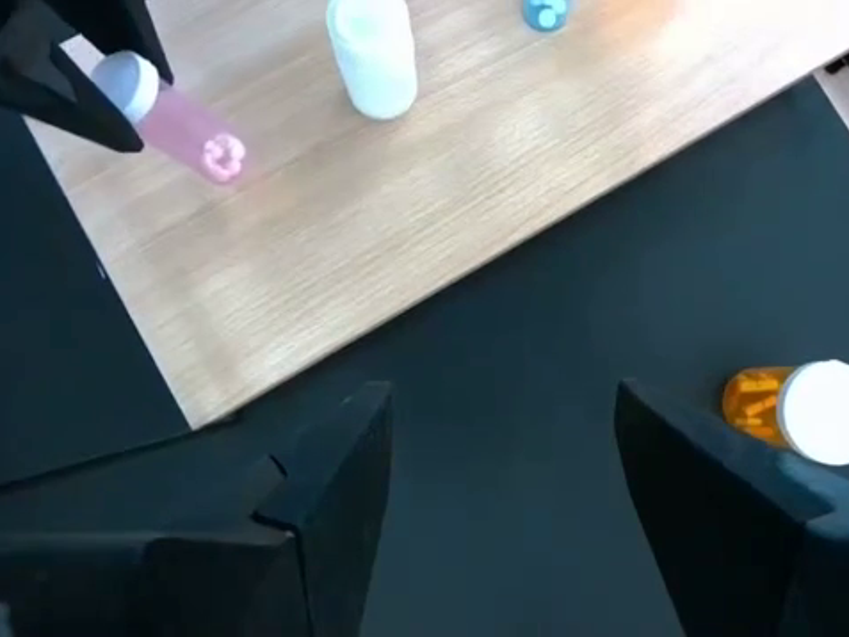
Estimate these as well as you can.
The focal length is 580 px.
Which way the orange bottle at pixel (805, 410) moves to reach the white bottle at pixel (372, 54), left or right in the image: left.
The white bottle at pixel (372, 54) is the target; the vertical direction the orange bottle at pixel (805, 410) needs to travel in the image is up.
